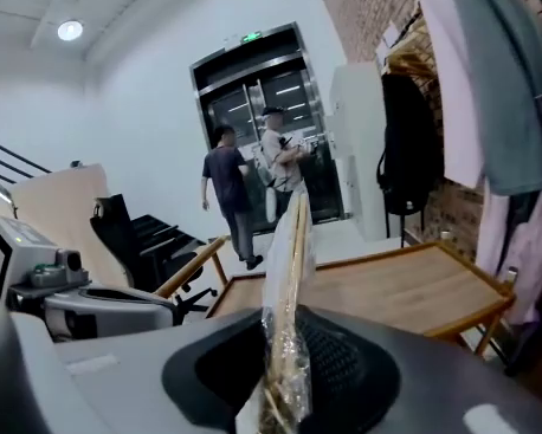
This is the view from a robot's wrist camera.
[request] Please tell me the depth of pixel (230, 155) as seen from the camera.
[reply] 1703 mm
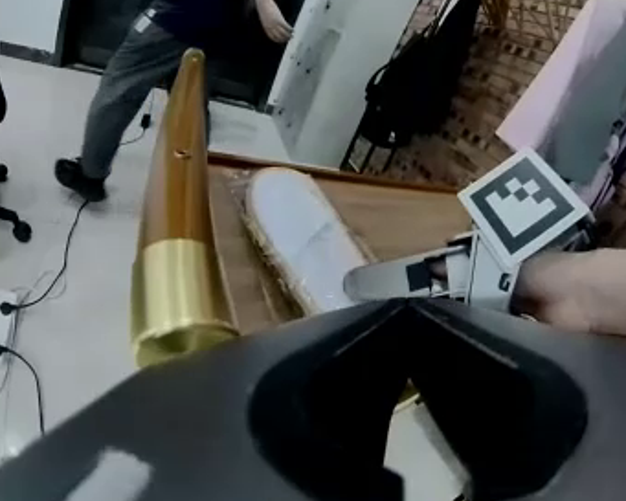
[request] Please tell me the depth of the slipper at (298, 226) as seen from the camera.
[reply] 284 mm
